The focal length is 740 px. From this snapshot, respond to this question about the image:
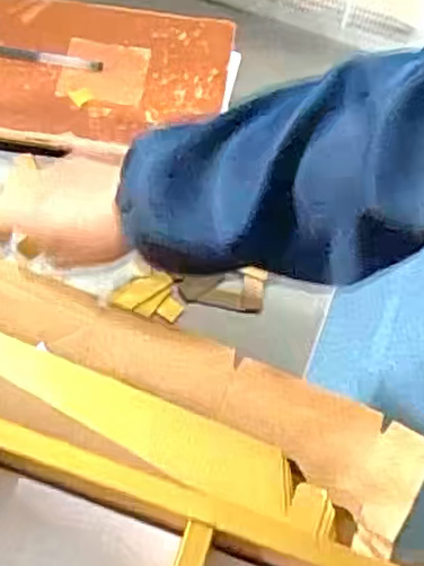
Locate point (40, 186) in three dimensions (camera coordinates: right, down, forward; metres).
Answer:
(-0.154, -0.087, 0.651)

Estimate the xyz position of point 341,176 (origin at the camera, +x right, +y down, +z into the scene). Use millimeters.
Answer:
(65, -54, 378)

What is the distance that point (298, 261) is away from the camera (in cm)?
41.3

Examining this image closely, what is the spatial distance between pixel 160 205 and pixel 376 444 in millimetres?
226

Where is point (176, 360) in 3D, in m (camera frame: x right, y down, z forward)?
(-0.026, 0.054, 0.529)

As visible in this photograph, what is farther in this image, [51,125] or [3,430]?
[51,125]

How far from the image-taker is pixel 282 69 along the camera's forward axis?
29.16 inches

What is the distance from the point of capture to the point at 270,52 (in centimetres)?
73.9

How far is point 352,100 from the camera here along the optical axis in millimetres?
374

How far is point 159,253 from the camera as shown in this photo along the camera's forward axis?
1.345 ft

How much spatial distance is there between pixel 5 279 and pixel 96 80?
0.762ft

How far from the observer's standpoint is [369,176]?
36.8 centimetres

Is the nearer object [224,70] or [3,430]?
[3,430]

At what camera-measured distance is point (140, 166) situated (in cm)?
41.9

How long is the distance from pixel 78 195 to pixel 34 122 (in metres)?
0.079

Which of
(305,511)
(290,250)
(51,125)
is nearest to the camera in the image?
(290,250)

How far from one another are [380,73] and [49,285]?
0.287 meters

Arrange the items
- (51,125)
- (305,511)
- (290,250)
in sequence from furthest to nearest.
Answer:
(51,125) → (305,511) → (290,250)

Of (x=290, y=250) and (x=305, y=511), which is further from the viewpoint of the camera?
(x=305, y=511)

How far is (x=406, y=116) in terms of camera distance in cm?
35.6

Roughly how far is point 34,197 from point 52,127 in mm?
65

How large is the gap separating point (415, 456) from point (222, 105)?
1.181 feet

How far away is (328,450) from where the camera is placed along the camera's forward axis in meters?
0.520
